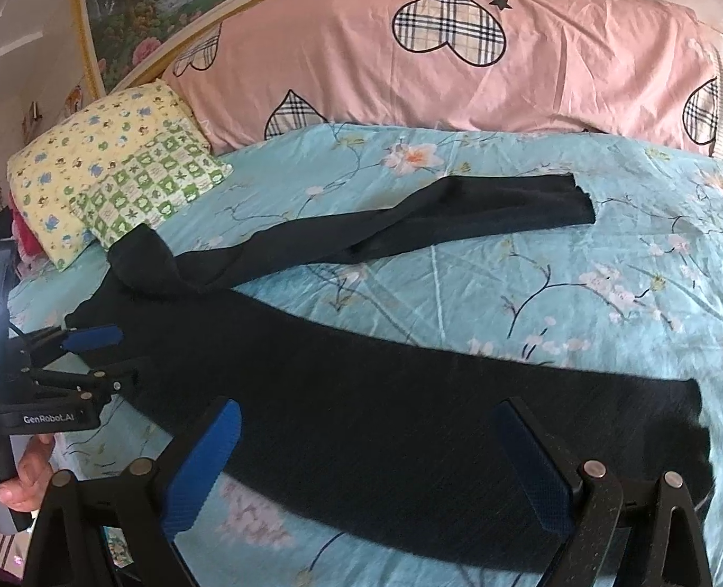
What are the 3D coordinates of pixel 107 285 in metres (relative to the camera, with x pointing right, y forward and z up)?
(-0.401, 0.398, 0.018)

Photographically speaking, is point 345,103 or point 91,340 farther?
point 345,103

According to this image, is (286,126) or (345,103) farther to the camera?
(286,126)

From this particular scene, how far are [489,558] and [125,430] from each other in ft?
0.97

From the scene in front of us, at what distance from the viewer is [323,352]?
220mm

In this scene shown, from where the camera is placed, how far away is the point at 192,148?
0.65m

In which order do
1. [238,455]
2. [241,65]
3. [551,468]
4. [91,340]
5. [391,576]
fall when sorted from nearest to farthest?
1. [551,468]
2. [391,576]
3. [238,455]
4. [91,340]
5. [241,65]

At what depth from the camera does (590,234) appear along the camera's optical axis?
255 millimetres

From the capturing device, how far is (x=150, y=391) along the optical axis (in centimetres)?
23.9

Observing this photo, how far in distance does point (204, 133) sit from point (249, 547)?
88.5 centimetres

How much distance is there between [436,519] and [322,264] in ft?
0.89

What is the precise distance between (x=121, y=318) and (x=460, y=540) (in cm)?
42.5

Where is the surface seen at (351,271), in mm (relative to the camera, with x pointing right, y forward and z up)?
(-9, 320, 22)

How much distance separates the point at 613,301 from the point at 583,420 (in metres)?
0.12

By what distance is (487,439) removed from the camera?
138 millimetres

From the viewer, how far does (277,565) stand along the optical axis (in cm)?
11.6

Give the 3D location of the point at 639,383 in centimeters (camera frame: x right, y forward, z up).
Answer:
(15.1, 12.3, -4.7)

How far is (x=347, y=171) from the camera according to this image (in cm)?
52.5

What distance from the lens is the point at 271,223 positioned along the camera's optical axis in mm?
448

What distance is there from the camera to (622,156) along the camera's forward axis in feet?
1.21

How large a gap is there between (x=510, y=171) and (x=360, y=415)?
38.2cm

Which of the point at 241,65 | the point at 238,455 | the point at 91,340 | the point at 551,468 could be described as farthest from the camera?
the point at 241,65

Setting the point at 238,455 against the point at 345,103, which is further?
the point at 345,103
